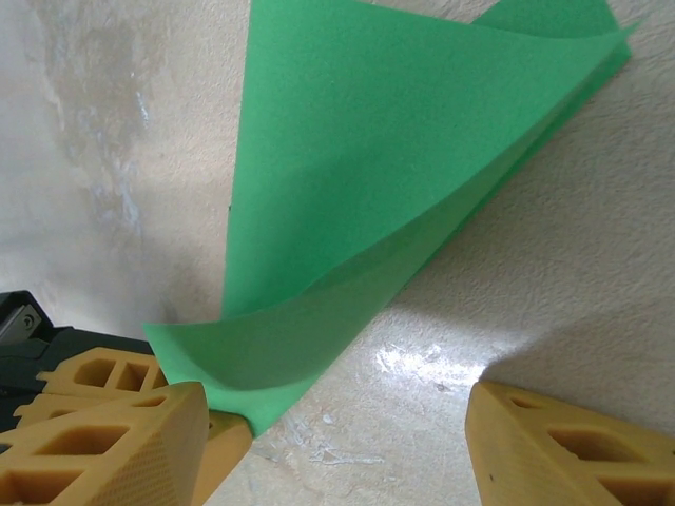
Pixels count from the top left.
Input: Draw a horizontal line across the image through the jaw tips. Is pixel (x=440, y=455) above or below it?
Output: In the image, pixel (x=440, y=455) is below the jaw tips.
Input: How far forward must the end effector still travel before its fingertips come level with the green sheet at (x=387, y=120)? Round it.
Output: I'd say 0.02 m.
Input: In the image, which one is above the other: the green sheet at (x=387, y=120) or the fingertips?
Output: The green sheet at (x=387, y=120) appears above the fingertips in the image.
